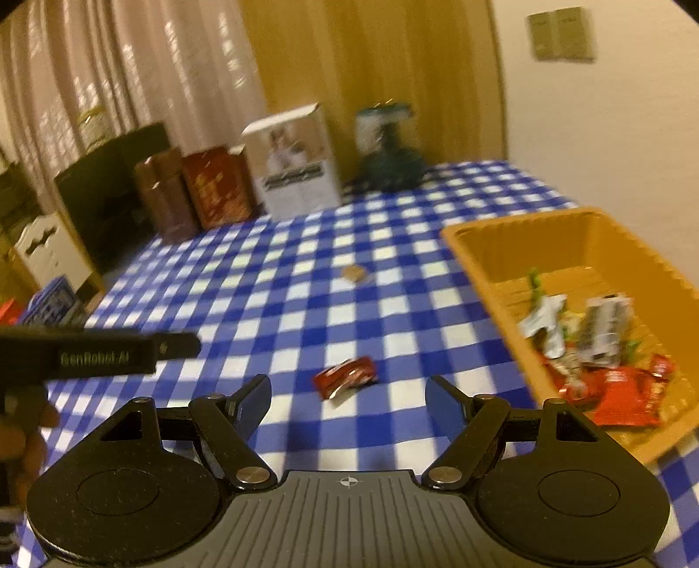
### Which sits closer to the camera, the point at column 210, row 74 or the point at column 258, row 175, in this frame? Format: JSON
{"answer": "point at column 258, row 175"}

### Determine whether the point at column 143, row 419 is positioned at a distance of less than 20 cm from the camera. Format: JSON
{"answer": true}

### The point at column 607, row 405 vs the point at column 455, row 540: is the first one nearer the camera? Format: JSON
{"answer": false}

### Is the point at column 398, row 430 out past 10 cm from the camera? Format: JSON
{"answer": true}

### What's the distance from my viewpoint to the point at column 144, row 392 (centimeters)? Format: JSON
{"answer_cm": 29.8}

